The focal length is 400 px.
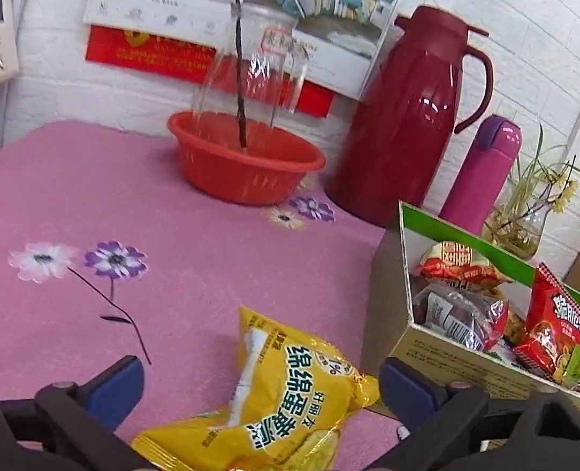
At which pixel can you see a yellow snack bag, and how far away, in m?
(284, 399), 0.163 m

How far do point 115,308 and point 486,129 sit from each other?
46.4cm

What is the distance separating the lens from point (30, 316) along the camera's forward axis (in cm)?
20.1

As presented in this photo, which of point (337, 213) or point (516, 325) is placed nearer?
point (516, 325)

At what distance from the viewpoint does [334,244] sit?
0.42 m

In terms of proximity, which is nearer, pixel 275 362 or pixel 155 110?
pixel 275 362

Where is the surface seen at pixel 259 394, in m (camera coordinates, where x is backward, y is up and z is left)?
(-0.163, -0.069, 0.013)

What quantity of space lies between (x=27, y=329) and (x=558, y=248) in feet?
3.11

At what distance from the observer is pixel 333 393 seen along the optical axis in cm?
17.3

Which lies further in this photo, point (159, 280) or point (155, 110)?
point (155, 110)

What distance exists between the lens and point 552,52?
0.54 m

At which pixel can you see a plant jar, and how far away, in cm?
[520, 218], 55.3 cm

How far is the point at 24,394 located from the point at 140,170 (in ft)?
1.04

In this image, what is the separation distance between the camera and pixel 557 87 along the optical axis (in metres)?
0.58

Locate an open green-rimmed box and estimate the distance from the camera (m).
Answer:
[467, 358], 0.198 m

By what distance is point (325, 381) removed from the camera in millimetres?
176

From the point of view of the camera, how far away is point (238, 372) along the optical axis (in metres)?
0.23

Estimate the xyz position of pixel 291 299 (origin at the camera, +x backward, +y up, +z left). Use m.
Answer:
(-0.309, -0.050, -0.001)

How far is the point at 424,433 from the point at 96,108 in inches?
23.48

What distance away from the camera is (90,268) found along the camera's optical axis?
0.26 metres
